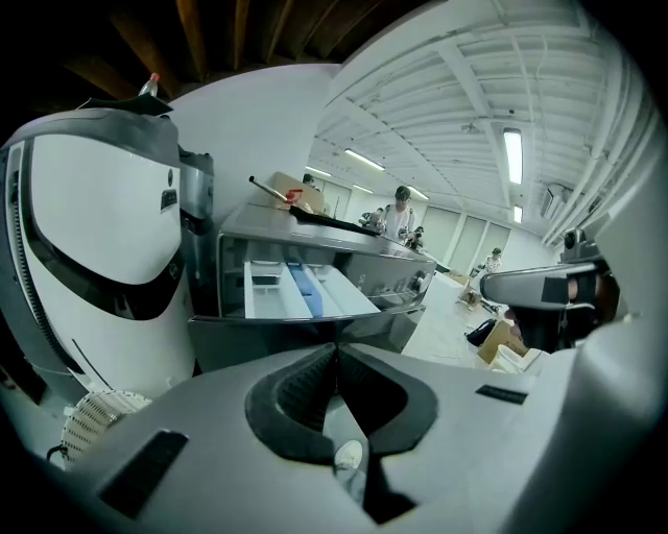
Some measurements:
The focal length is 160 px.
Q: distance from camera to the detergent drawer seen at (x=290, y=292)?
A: 21.6 cm
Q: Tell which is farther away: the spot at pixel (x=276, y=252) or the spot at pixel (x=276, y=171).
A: the spot at pixel (x=276, y=171)
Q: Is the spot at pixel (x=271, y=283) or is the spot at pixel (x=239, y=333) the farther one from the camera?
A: the spot at pixel (x=271, y=283)
